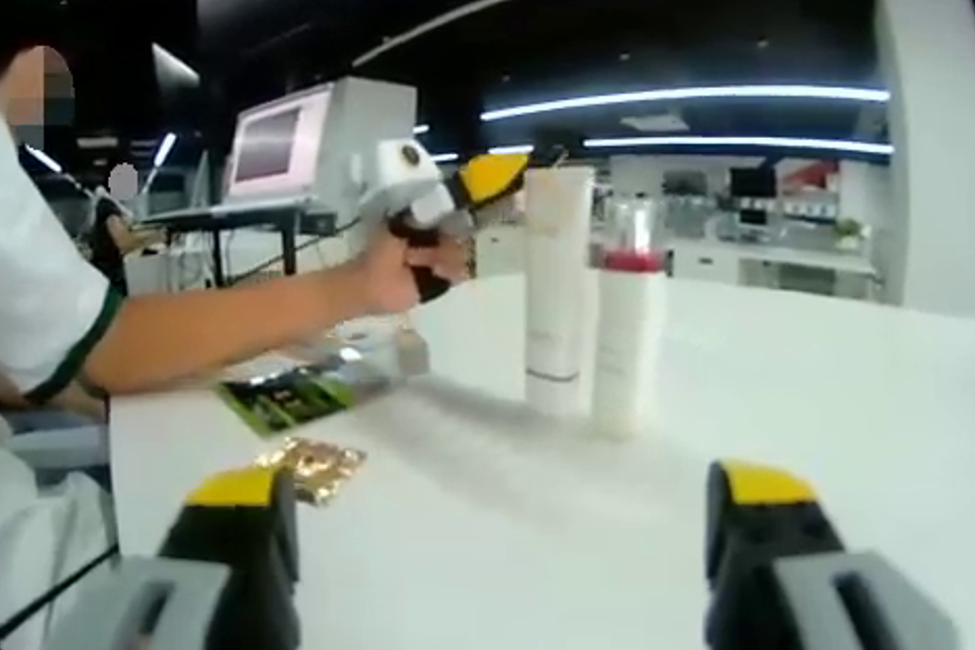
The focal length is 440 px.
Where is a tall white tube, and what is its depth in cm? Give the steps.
Pixel: (559, 192)
Opposite edges: (526, 291), (584, 291)
Size in the image = 584 − 526 = 58 px
Physical size ≈ 4.4 cm
Depth = focal length × physical size / size in the image = 440 × 4.4 / 58 = 33.4 cm
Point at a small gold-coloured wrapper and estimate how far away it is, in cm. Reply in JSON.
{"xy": [319, 465], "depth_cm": 23.9}
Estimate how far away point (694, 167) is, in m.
4.839
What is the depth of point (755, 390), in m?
0.353
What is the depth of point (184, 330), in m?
0.312
